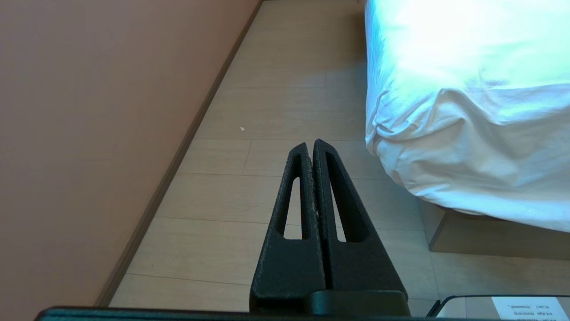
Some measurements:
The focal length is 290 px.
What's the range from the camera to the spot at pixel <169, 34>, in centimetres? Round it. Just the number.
105

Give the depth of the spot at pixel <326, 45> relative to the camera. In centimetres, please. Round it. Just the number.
177

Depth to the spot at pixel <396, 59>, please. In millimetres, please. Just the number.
490

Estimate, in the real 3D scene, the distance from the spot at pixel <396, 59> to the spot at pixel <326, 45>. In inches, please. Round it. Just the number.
55

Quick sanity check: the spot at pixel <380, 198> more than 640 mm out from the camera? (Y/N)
Y

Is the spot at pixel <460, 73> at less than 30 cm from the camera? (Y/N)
N

